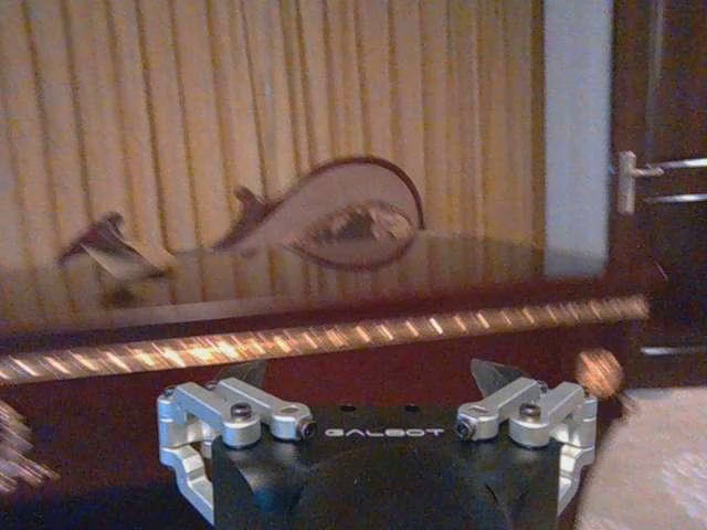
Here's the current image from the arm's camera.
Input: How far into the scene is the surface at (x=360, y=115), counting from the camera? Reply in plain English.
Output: 244 cm or so.
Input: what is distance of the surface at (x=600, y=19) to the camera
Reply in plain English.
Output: Maybe 175 cm.
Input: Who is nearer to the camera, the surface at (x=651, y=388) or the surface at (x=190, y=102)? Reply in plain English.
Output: I'd say the surface at (x=651, y=388).
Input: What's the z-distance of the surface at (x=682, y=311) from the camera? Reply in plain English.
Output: Close to 177 cm.
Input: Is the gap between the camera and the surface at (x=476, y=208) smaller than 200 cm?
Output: no
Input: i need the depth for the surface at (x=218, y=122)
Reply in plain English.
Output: 231 cm or so.
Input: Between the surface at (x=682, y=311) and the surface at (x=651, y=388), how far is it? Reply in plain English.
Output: The distance is about 34 cm.
